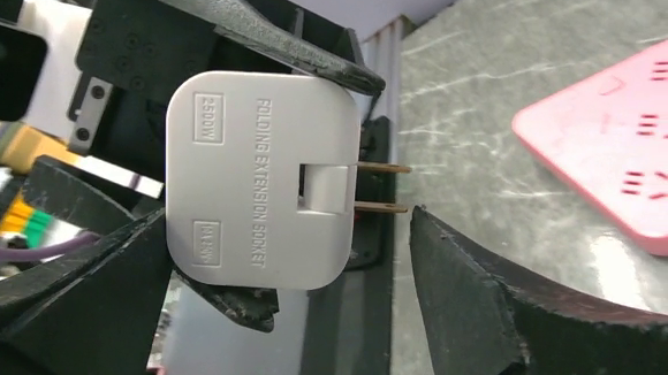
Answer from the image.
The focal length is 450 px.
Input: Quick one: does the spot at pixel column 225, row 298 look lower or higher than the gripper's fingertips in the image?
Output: lower
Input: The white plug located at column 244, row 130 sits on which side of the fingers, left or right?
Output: left
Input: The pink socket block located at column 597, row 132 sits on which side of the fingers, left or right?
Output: right
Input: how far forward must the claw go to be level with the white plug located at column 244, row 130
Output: 7 millimeters
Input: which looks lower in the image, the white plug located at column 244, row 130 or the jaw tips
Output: the jaw tips
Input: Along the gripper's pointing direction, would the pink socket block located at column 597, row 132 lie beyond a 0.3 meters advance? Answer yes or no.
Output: no
